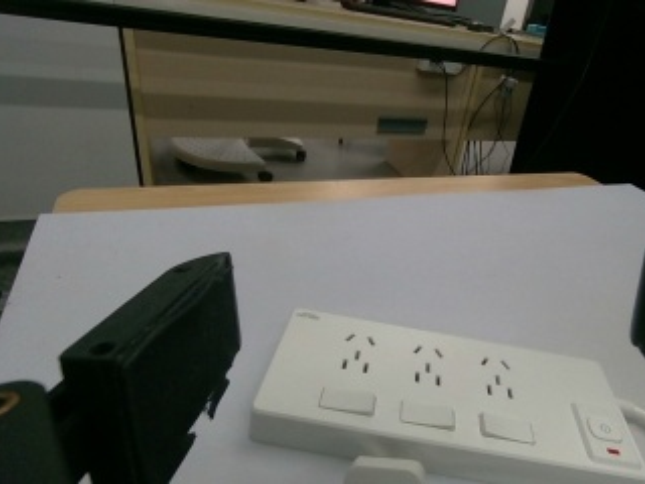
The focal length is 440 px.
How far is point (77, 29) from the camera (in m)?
1.096
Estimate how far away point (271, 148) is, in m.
2.057
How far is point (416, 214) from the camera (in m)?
0.506
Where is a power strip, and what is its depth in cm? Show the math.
Location: (496, 412)
Edge pixels: (269, 373), (632, 438)
Apparent span = sqrt((632 - 269)^2 + (438 - 373)^2) = 369 px
True span ≈ 20.8 cm
Distance = focal length * true span / apparent span = 440 * 20.8 / 369 = 24.8 cm
